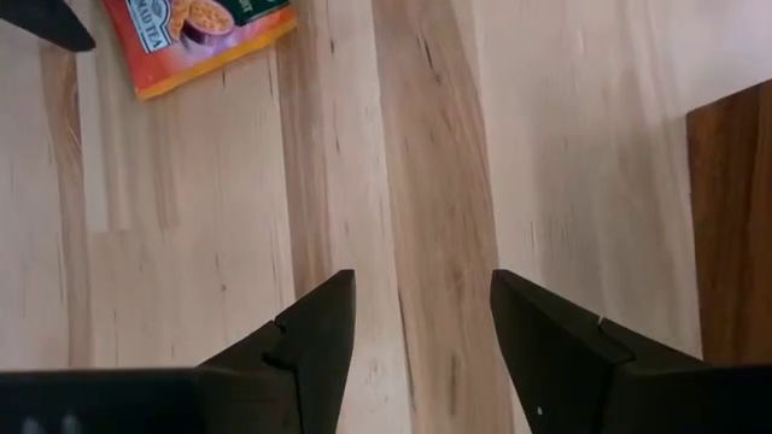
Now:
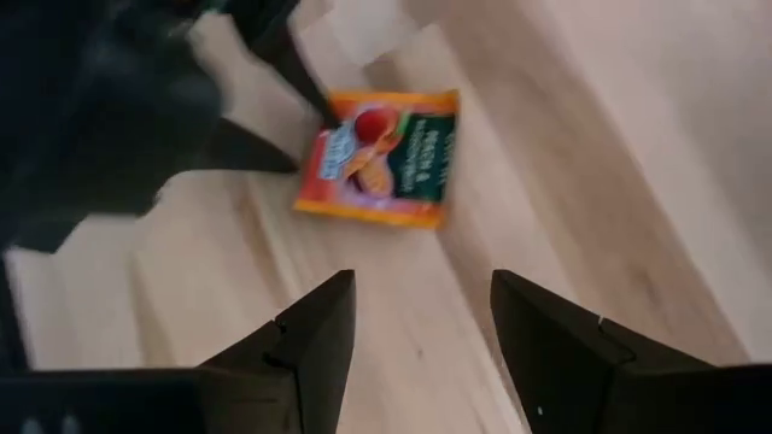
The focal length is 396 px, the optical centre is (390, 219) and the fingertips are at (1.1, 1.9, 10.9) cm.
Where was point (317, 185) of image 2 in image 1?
[153, 61]
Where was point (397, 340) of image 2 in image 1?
[202, 268]
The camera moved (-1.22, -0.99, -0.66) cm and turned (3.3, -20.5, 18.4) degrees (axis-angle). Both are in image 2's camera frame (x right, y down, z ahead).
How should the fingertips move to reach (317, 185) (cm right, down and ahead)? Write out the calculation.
Match in image 1: (153, 61)
Lens distortion: small, but there's too little parallax to triangulate reliably
Depth by eye ≈ 20.7 cm
Right of the camera = (x − centre x) × depth / focal length = (317 − 390) × 20.7 / 396 = -3.8 cm
Down from the camera = (y − centre y) × depth / focal length = (185 − 219) × 20.7 / 396 = -1.8 cm
Offset = (right, down, depth) − fingertips = (-3.8, -1.8, 20.7) − (1.1, 1.9, 10.9) = (-4.9, -3.7, 9.8) cm
If I closed now, would that point be between the fingertips? no
